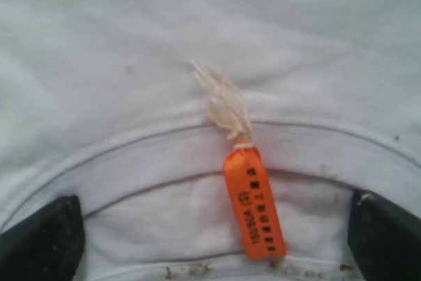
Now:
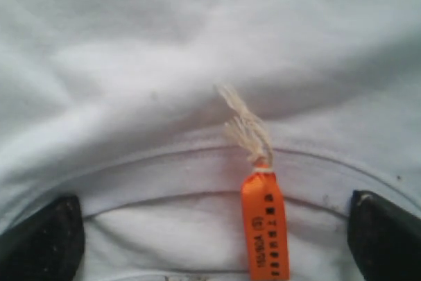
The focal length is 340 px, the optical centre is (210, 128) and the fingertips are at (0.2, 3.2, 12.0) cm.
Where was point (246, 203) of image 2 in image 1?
[230, 180]
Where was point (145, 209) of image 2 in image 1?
[142, 198]
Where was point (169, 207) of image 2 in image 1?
[165, 193]
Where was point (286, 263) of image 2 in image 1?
[281, 237]
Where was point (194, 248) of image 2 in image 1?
[193, 234]
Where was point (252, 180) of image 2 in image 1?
[233, 157]
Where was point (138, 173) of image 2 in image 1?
[128, 159]
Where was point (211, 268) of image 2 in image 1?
[212, 253]
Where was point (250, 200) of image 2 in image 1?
[233, 176]
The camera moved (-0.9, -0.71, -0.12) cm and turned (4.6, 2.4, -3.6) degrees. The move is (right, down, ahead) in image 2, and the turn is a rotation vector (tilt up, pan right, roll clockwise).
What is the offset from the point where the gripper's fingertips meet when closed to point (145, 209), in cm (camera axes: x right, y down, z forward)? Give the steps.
Same point in image 1: (142, 198)
Lens distortion: small
With the camera's turn undone = (142, 198) rotated by (-4.6, -2.4, 3.6) degrees = (120, 223)
Shift in x = 120 − 145 = -25 px
Pixels from centre = 120 − 210 = -90 px
Depth = (focal length × move right − pixels from centre × move ahead) / shift = (340 × (-0.9) − (-90) × (-0.12)) / (-25) = (-306 − 10.8) / (-25) = -316.8 / (-25) = 12.7 cm
Right of the camera = (x − centre x) × depth / focal length = (145 − 210) × 12.7 / 340 = -2.4 cm
Down from the camera = (y − centre y) × depth / focal length = (209 − 128) × 12.7 / 340 = 3.0 cm
Offset = (right, down, depth) − fingertips = (-2.4, 3.0, 12.7) − (0.2, 3.2, 12.0) = (-2.6, -0.2, 0.7) cm
If I closed now, would that point be between the fingertips? maybe
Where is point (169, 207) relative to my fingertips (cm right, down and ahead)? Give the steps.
Same point in image 1: (165, 193)
Lens distortion: small
With the camera's turn undone = (165, 193) rotated by (-4.6, -2.4, 3.6) degrees = (144, 219)
Shift in x = 144 − 169 = -25 px
Pixels from centre = 144 − 210 = -66 px
Depth = (focal length × move right − pixels from centre × move ahead) / shift = (340 × (-0.9) − (-66) × (-0.12)) / (-25) = (-306 − 7.92) / (-25) = -313.92 / (-25) = 12.6 cm
Right of the camera = (x − centre x) × depth / focal length = (169 − 210) × 12.6 / 340 = -1.5 cm
Down from the camera = (y − centre y) × depth / focal length = (207 − 128) × 12.6 / 340 = 2.9 cm
Offset = (right, down, depth) − fingertips = (-1.5, 2.9, 12.6) − (0.2, 3.2, 12.0) = (-1.7, -0.3, 0.6) cm
If I closed now, would that point be between the fingertips? maybe
